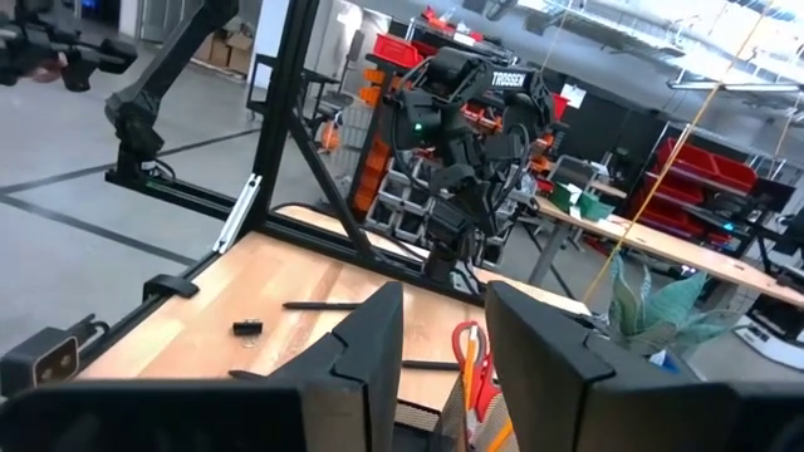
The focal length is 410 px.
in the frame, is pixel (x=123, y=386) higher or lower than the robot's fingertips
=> In the frame, pixel (x=123, y=386) appears lower than the robot's fingertips.
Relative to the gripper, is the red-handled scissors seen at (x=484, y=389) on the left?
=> no
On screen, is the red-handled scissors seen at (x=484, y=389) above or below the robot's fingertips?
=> In the image, the red-handled scissors seen at (x=484, y=389) is below the robot's fingertips.
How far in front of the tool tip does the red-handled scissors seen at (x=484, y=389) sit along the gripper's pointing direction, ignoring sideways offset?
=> The red-handled scissors seen at (x=484, y=389) is 227 mm ahead.
